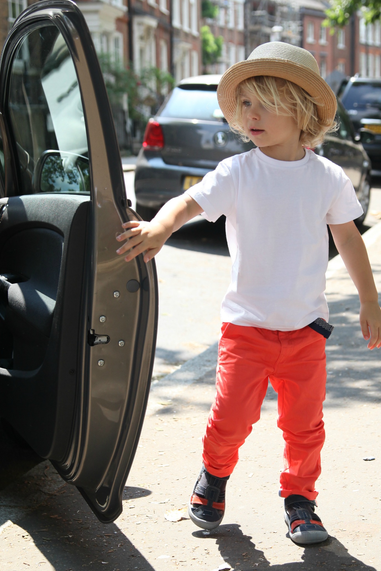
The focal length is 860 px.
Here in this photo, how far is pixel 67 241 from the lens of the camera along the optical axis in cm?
261

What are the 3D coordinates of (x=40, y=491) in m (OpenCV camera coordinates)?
(-0.58, 0.79, 3.31)

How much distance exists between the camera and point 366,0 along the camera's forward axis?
1861cm

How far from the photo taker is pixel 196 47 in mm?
44822

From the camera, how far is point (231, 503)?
3.19 metres

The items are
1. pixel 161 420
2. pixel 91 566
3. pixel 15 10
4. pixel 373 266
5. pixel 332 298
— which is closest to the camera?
pixel 91 566

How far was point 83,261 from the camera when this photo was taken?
2.61m

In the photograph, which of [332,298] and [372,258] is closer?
[332,298]

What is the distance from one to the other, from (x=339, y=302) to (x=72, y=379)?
403cm

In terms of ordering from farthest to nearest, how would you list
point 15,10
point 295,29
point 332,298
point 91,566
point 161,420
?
point 295,29, point 15,10, point 332,298, point 161,420, point 91,566

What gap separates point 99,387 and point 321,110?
112cm

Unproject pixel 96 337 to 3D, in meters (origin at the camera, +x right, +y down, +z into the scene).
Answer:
(-0.28, 0.16, 2.61)

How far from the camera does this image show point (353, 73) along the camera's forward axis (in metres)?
73.2

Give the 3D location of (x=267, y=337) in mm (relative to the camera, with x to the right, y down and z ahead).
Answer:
(247, 167, 2768)

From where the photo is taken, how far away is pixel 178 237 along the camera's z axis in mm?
9848

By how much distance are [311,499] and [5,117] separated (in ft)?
6.05

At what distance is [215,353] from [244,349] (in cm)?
239

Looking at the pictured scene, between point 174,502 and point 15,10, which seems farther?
point 15,10

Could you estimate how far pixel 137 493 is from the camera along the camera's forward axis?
3.25 metres

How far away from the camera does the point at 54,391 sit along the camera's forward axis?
266 cm

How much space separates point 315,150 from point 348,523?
6571 millimetres

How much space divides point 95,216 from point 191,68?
43.2 meters

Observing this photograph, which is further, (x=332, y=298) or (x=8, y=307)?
(x=332, y=298)
